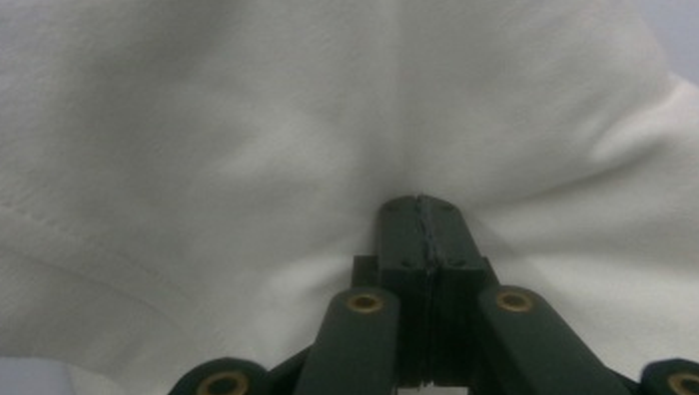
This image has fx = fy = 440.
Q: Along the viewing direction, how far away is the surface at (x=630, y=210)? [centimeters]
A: About 12.5 cm.
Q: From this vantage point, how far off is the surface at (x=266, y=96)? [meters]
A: Roughly 0.123 m from the viewpoint.
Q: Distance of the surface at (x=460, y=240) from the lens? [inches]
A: Around 3.5 in.
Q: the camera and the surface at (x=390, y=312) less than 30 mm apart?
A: no
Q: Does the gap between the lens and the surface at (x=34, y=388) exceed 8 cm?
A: yes
